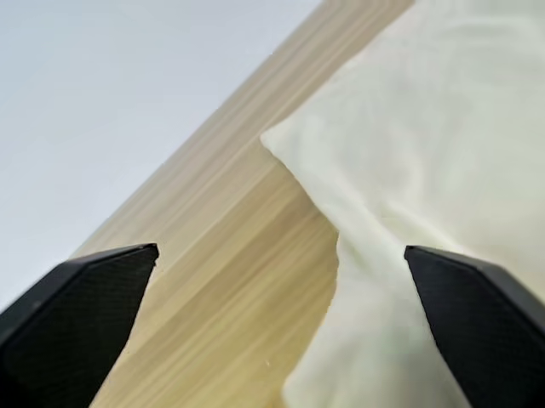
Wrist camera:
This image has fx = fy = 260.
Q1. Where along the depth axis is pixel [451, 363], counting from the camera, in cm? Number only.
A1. 7.4

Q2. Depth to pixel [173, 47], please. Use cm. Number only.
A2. 46.1

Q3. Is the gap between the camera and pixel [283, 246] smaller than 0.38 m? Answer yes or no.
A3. Yes

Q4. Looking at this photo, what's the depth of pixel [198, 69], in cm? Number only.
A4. 48.8

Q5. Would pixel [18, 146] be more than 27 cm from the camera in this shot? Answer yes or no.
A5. Yes

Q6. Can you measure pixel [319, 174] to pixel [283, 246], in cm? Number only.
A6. 6.3

